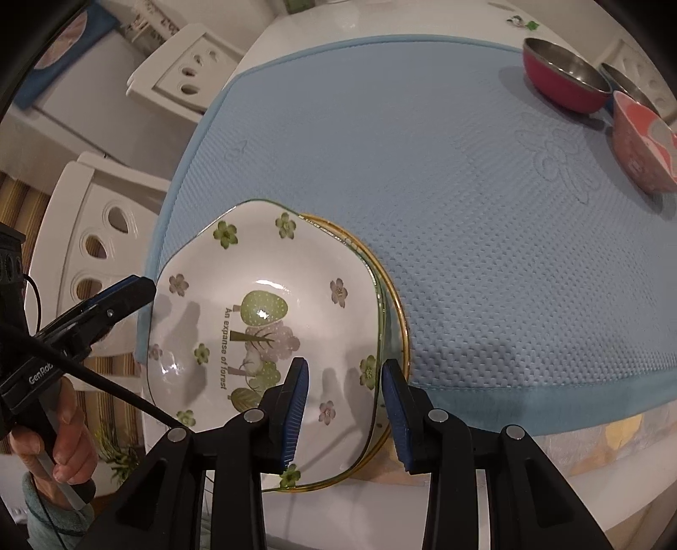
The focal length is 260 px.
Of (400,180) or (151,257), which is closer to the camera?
(400,180)

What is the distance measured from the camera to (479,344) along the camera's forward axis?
0.15m

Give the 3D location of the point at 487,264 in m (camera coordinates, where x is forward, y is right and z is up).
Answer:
(0.160, 0.102, 0.025)

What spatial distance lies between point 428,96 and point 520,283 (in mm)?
208

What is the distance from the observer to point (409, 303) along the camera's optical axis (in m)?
0.17

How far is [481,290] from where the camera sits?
159 millimetres

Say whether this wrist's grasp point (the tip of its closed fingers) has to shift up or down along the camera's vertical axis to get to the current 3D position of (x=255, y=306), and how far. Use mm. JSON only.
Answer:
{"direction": "up", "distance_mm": 33}

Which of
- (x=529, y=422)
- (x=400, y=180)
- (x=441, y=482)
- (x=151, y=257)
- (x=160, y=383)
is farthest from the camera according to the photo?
(x=151, y=257)

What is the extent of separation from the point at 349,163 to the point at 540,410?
0.25 metres

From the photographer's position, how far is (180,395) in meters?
0.15

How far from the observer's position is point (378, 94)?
0.703ft

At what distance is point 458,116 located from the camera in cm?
18.6

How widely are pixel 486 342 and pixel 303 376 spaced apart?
12.1 centimetres

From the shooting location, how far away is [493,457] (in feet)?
0.20

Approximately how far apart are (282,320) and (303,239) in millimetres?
50

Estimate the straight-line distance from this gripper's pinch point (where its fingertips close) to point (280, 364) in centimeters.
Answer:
5.1

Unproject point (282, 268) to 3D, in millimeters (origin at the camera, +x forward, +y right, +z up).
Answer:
(161, -37, 21)

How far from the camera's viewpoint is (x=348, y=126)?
215 millimetres

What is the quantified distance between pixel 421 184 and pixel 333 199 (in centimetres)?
7.2

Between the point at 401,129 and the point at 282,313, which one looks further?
the point at 401,129

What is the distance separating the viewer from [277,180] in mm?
222

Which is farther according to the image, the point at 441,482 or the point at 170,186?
the point at 170,186

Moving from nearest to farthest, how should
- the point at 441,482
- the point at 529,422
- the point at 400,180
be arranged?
1. the point at 441,482
2. the point at 529,422
3. the point at 400,180

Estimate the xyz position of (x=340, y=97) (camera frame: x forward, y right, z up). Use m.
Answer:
(0.227, 0.000, 0.227)

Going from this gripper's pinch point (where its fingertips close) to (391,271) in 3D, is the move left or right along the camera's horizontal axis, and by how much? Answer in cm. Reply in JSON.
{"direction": "right", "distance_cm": 3.4}

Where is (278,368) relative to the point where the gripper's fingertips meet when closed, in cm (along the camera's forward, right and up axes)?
(3.2, -4.1, -0.7)
